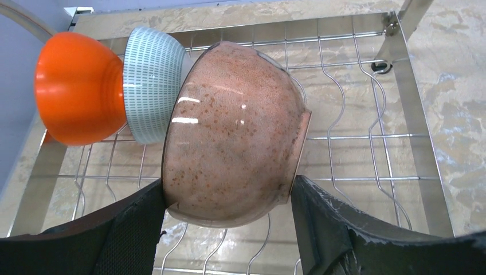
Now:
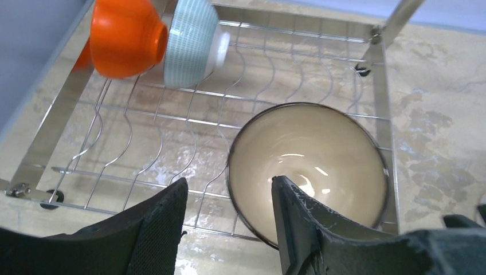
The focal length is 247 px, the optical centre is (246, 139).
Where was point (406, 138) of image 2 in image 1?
[440, 144]
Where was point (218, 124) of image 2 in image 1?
hidden
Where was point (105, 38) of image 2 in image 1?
[57, 111]
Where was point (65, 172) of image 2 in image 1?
hidden
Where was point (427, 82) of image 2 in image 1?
[459, 64]
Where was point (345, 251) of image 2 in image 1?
on the gripper
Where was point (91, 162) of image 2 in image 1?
hidden
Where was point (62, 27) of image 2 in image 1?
hidden
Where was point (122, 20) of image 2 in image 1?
[72, 87]
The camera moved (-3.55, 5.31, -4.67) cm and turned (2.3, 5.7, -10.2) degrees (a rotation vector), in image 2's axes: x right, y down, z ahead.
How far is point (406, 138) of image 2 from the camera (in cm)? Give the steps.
In image 1: (440, 144)
Lens distortion: small
Without the rotation = (440, 144) rotated by (-2.3, -5.7, 10.2) degrees = (399, 183)
Disparity in y = 183 − 138 = 45 px
Pixels from centre = 183 − 139 = 44 px
Depth = (focal length × move down − pixels from centre × move ahead) ÷ disparity = (247 × 5.31 − 44 × (-4.67)) ÷ 45 = (1311.57 − (-205.48)) ÷ 45 = 1517.05 ÷ 45 = 33.7 cm
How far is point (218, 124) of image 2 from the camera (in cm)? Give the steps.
In image 1: hidden, so can't triangulate
Estimated depth ≈ 33.9 cm
